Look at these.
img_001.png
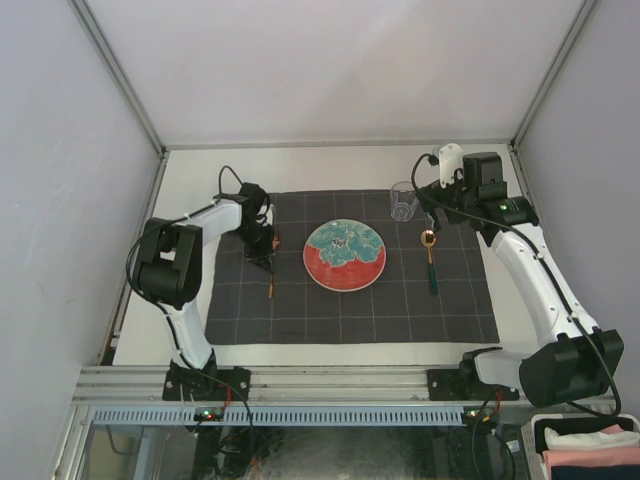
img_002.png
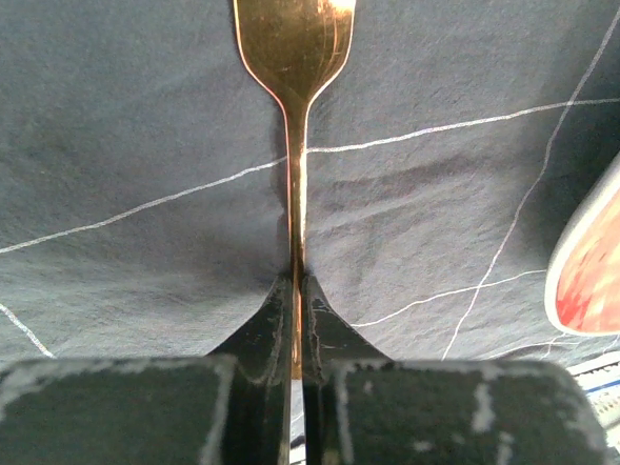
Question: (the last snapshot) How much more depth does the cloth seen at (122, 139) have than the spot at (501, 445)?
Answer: About 0.057 m.

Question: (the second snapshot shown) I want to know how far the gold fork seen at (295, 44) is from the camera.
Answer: About 0.085 m.

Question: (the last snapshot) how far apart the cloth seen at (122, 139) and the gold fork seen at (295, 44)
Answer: About 0.042 m.

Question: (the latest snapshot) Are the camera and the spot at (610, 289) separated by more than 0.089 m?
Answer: Yes.

